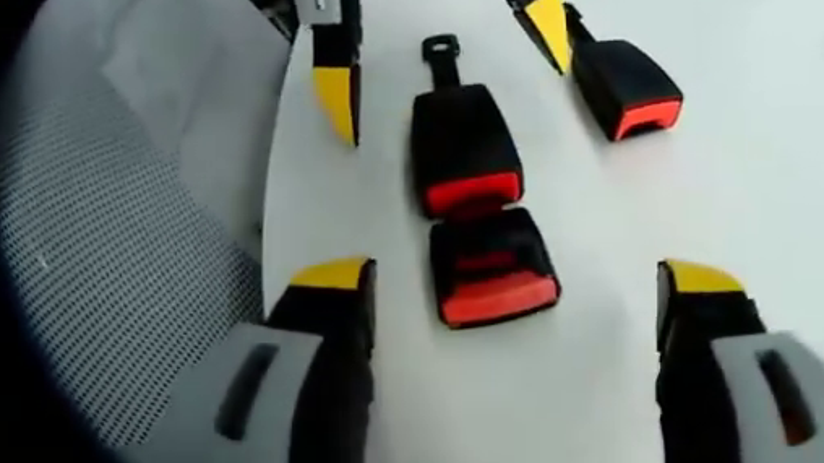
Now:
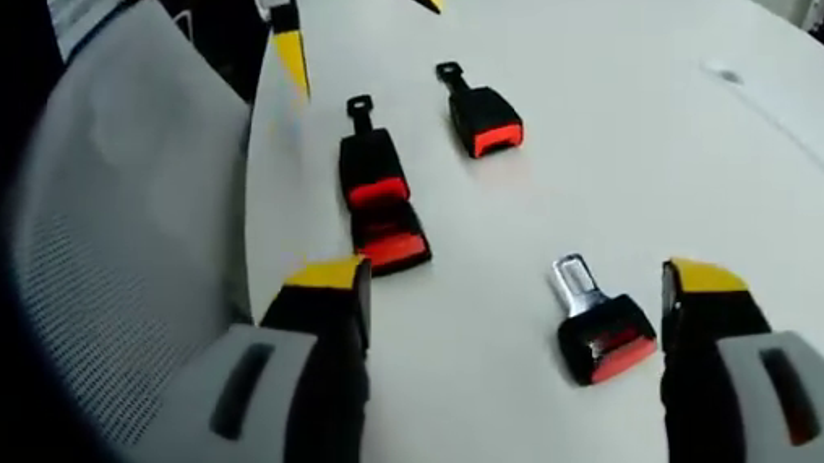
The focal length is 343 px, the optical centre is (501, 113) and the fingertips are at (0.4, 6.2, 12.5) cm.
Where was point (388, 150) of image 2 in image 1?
[492, 119]
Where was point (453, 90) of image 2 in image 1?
[575, 40]
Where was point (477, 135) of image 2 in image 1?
[625, 111]
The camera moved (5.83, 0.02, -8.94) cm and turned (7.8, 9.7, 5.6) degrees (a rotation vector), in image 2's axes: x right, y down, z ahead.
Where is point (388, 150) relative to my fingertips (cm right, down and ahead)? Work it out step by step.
Same point in image 1: (492, 119)
Lens distortion: too large to triangulate
Depth ≈ 26.3 cm
Right of the camera ≈ -9.0 cm
Down from the camera ≈ 2.9 cm
Offset = (right, down, depth) − fingertips = (-9.0, 2.9, 26.3) − (0.4, 6.2, 12.5) = (-9.4, -3.3, 13.8) cm
Between the fingers? no
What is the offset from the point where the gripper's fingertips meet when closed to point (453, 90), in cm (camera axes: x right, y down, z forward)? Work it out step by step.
Same point in image 1: (575, 40)
Lens distortion: small
Without the rotation = (575, 40) rotated by (-7.8, -9.7, -5.6) degrees = (510, 85)
Disparity in x = 510 − 453 = 57 px
Pixels from centre = 510 − 501 = 9 px
Depth = (focal length × move right − pixels from centre × move ahead) / disparity = (343 × 5.83 − 9 × (-8.94)) / 57 = (1999.69 − (-80.46)) / 57 = 2080.15 / 57 = 36.5 cm
Right of the camera = (x − centre x) × depth / focal length = (453 − 501) × 36.5 / 343 = -5.1 cm
Down from the camera = (y − centre y) × depth / focal length = (90 − 113) × 36.5 / 343 = -2.4 cm
Offset = (right, down, depth) − fingertips = (-5.1, -2.4, 36.5) − (0.4, 6.2, 12.5) = (-5.5, -8.6, 24.0) cm
Between the fingers? no
